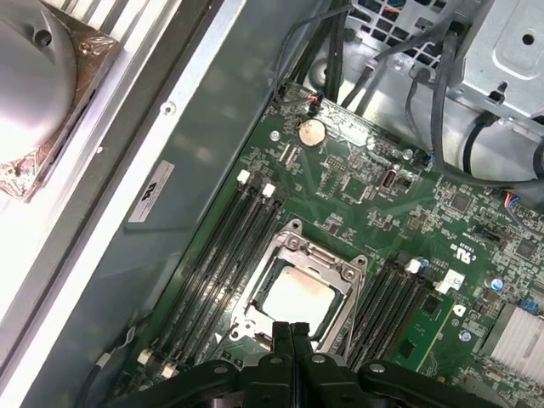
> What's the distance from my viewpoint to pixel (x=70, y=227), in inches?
4.2 inches
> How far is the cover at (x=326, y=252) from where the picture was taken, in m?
0.247 metres
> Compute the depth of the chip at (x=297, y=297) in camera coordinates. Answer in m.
0.243 metres
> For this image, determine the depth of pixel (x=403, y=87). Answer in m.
0.269 metres
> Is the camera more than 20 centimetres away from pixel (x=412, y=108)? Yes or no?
yes
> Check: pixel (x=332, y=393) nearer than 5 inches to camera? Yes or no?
yes
